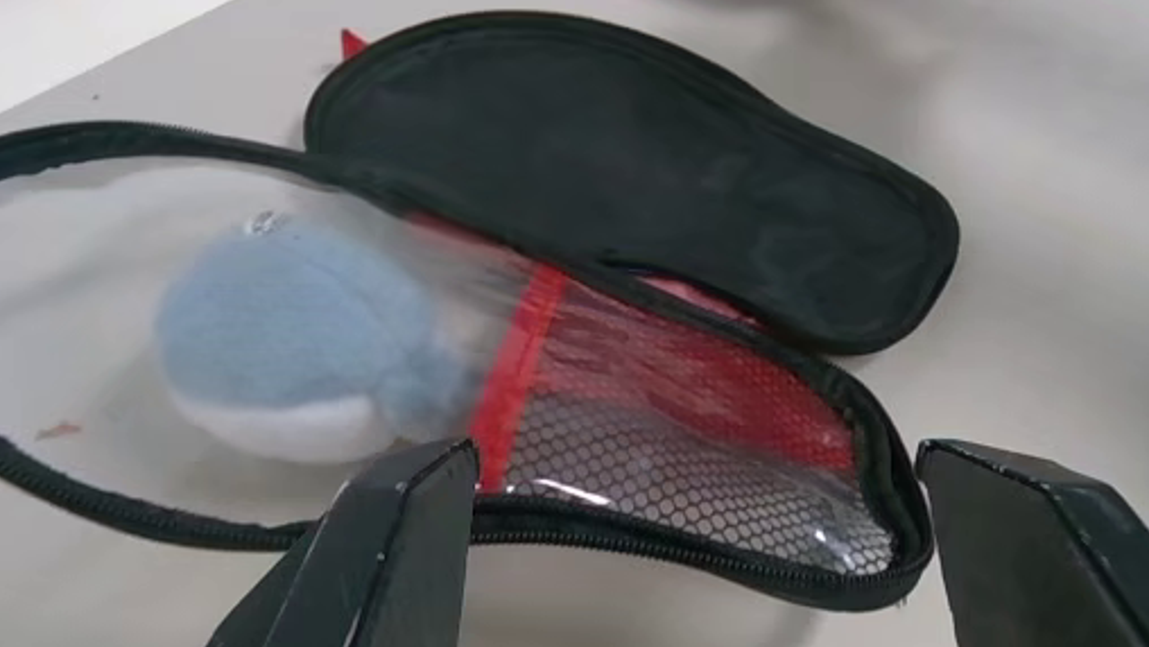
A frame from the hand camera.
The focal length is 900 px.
- Determine whether the blue plush toy seen at (290, 335) is narrower than 40 millimeters. Answer yes or no.
- No.
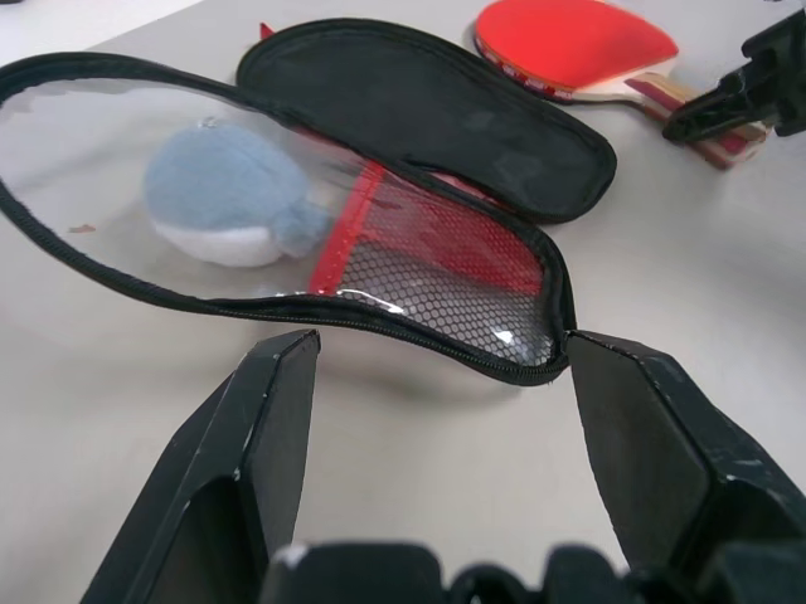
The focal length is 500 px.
- Determine whether the small grey-blue plush tag seen at (227, 196) is narrower than 130 millimeters. Answer yes or no.
- Yes.
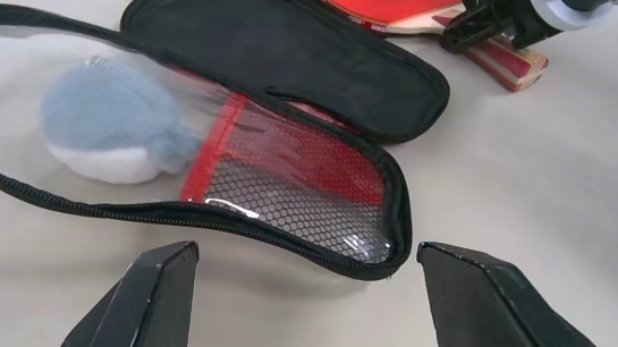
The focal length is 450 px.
- Determine whether the plush whale seen at (109, 125) is narrower than 51 millimeters. Answer yes or no.
- No.
